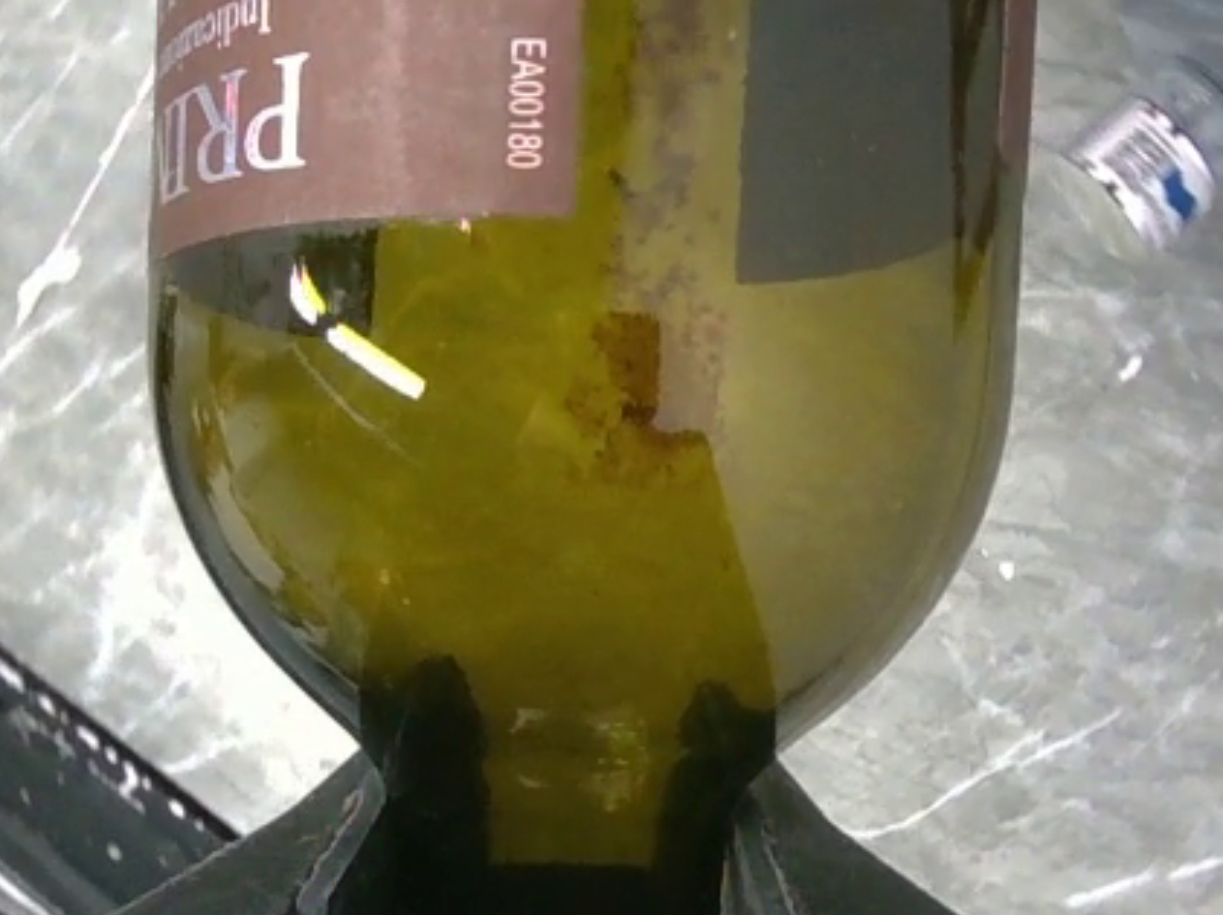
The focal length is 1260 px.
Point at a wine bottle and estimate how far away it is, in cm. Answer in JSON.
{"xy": [594, 143], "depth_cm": 7.7}
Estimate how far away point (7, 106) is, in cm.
46.0
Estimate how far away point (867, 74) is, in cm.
8.0
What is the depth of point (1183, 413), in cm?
36.1
